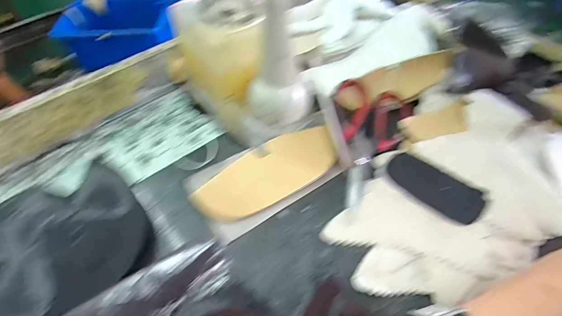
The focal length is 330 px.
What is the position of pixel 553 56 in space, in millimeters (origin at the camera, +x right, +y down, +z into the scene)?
(400, -149, 489)

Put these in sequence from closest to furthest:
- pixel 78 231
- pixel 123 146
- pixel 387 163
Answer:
1. pixel 78 231
2. pixel 387 163
3. pixel 123 146

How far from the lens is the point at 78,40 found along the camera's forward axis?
3.653 feet

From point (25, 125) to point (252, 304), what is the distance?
14.19 inches

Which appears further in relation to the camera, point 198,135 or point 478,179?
point 198,135

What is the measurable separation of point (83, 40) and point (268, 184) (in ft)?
3.55

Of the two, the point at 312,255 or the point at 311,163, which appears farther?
the point at 311,163

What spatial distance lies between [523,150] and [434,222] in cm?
14.9

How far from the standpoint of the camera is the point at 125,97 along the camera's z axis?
480 millimetres

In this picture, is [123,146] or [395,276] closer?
[395,276]

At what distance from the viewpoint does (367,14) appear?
1.574 feet

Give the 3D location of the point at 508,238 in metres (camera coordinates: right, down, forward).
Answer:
(0.223, 0.079, 0.326)

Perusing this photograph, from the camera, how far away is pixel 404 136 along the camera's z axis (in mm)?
405

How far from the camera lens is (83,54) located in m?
1.15

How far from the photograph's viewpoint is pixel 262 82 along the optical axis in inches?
14.02

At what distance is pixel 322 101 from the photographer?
38.2cm

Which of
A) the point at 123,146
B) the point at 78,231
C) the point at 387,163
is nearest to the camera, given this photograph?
the point at 78,231

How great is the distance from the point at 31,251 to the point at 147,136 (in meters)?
0.19

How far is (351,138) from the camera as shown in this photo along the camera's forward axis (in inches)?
15.29

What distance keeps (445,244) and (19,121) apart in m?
0.50

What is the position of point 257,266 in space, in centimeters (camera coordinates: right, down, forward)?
(-2.2, 10.4, 32.0)

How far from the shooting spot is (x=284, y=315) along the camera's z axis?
291 millimetres

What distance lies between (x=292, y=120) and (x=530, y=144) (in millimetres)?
278
